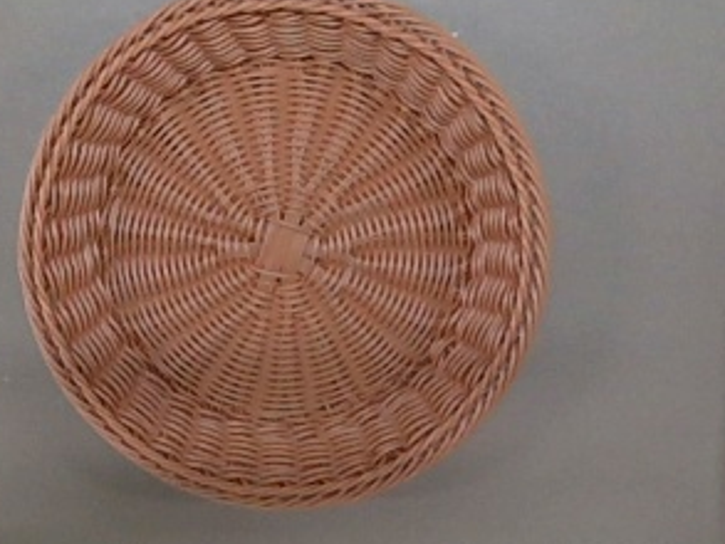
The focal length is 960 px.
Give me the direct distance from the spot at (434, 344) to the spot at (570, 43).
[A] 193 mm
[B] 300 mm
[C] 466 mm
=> A
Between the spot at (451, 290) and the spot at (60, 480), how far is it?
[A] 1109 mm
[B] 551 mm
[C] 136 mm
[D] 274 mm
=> D
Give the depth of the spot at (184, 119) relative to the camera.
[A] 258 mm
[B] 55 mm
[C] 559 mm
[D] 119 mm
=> C
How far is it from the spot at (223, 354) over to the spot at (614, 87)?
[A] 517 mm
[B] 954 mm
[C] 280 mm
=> C
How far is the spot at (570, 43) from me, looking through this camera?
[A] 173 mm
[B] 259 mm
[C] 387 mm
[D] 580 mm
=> D
